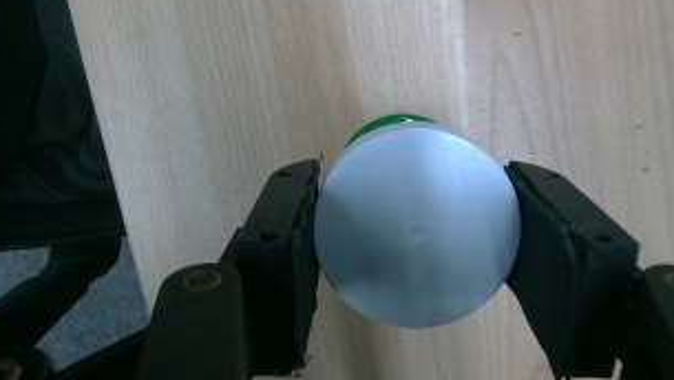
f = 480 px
Find the small round container. Give the pixel, then the depth in inches.

[416, 237], 3.5 inches

In this photo, does the spot at [188, 264] lie less than 5 inches from the point the shot was taken from?

no

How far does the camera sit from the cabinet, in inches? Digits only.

cabinet not found

please estimate depth for the spot at [527, 47]
Answer in inches. Digits only.

5.8

